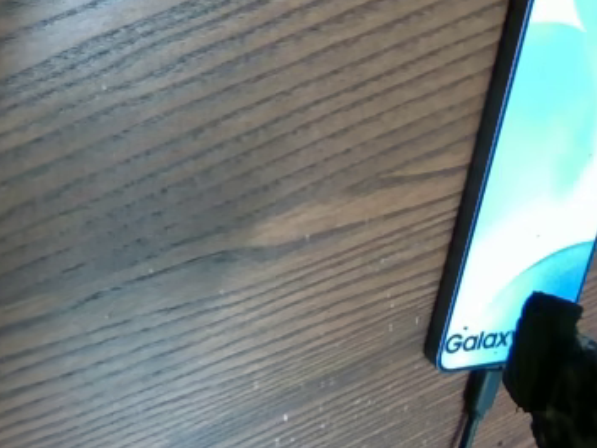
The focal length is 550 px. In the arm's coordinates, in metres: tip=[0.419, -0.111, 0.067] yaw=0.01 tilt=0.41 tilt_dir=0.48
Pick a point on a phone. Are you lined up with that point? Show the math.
Phone: pixel (584, 27)
Going straight down, the gripper lands at: (127, 212)
Offset right in the picture ≈ 0.167 m
Offset up in the picture ≈ 0.054 m
Picture right, in the arm's axes = (cos(yaw), sin(yaw)) = (cos(0.01), sin(0.01)) = (1.000, 0.010)
Picture up, in the arm's axes = (-sin(yaw), cos(yaw)) = (-0.010, 1.000)
Move = offset right · picture right + offset up · picture up = 0.167 · (1.000, 0.010) + 0.054 · (-0.010, 1.000) = (0.166, 0.056) m
Goal = tip + move = (0.419, -0.111) + (0.166, 0.056) = (0.585, -0.055) m
Distance to move = √(0.166² + 0.056²) = 0.175 m
Lined up (within 0.02 m)? 0.175 ≥ 0.02, so no
